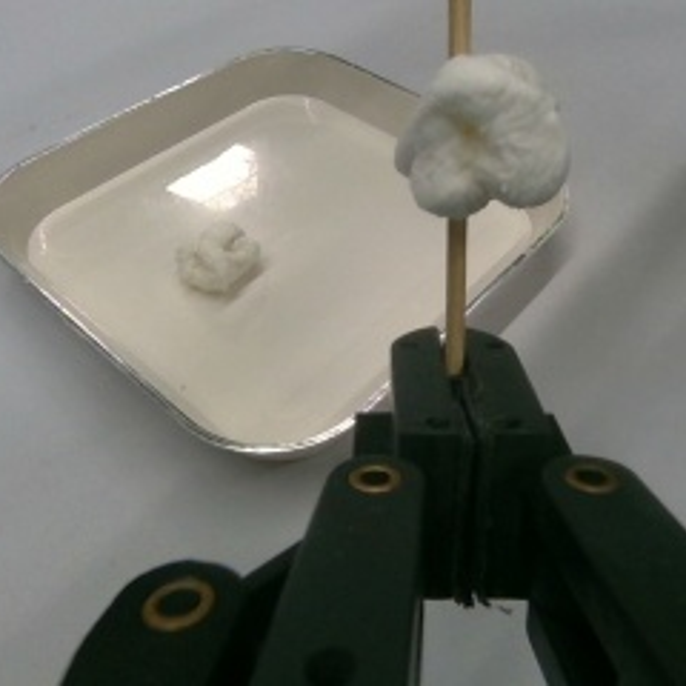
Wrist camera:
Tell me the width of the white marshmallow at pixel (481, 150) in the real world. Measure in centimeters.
2.3

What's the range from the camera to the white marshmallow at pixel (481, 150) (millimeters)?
89

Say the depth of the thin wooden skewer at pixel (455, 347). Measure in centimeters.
9.7

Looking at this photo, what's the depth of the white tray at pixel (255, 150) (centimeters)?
24.1

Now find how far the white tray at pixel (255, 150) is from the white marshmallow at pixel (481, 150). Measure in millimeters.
172

